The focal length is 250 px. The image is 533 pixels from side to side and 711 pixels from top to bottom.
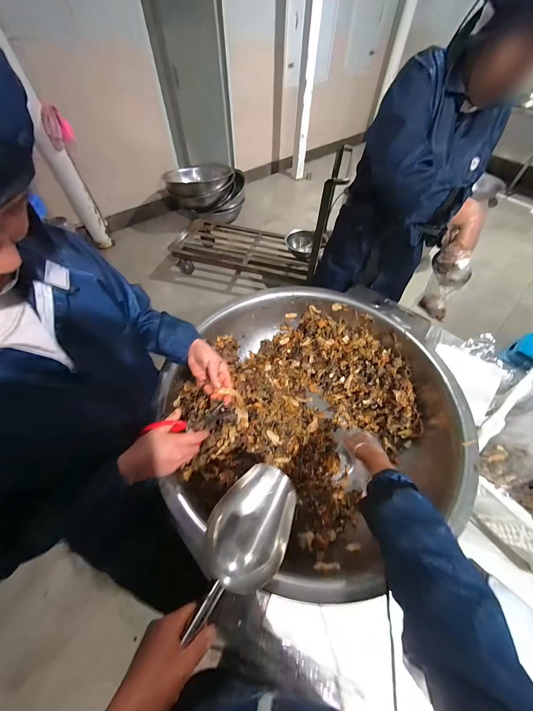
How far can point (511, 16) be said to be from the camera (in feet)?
1.768

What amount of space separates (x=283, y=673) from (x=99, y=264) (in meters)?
0.805

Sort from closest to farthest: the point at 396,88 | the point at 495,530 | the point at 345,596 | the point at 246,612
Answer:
1. the point at 345,596
2. the point at 246,612
3. the point at 495,530
4. the point at 396,88

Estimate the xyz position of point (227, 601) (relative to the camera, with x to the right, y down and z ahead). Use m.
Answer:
(-0.081, 0.514, 0.516)

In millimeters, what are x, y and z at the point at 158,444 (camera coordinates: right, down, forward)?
(-190, 158, 435)

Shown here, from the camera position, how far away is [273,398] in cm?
69.5

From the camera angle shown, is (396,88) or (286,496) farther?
(396,88)

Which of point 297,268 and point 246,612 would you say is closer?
point 246,612

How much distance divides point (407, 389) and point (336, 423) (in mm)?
226

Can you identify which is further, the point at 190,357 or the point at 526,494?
the point at 526,494

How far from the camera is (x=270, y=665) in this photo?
471 mm

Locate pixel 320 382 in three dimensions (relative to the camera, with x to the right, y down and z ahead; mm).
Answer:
(180, 90, 819)

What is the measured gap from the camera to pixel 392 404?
70.6 cm

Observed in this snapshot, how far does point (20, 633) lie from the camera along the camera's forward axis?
3.568 feet

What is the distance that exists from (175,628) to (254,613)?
0.265 meters

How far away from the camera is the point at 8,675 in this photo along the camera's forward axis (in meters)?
1.028

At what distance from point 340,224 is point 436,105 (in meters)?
0.411

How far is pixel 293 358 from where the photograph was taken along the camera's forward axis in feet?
2.777

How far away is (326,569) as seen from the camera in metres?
0.450

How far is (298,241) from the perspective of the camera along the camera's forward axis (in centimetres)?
228.6

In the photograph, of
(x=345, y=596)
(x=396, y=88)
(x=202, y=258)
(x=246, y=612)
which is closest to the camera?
(x=345, y=596)

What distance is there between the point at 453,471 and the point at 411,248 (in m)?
0.755

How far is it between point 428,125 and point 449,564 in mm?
986
